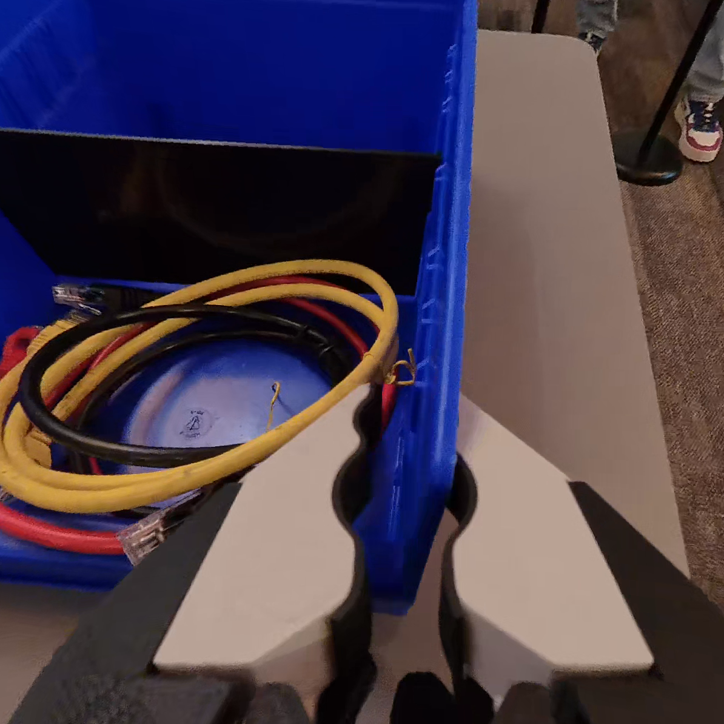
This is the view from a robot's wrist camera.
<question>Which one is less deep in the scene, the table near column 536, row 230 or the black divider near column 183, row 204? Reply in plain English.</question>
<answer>The black divider is nearer.</answer>
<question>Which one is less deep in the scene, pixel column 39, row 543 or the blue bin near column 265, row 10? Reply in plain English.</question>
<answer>Pixel column 39, row 543 is nearer.</answer>
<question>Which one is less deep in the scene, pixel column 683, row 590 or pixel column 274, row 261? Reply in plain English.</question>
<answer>Pixel column 683, row 590 is nearer.</answer>
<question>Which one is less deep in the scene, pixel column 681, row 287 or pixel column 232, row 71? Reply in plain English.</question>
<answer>Pixel column 232, row 71 is nearer.</answer>
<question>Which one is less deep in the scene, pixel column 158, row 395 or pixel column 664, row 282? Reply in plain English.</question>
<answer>Pixel column 158, row 395 is nearer.</answer>
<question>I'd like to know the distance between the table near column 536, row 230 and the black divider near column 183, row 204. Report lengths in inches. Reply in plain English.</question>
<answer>7.4 inches or so.</answer>
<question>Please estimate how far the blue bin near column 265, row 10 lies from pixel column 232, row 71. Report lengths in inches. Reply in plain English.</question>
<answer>It's about 1.5 inches.</answer>
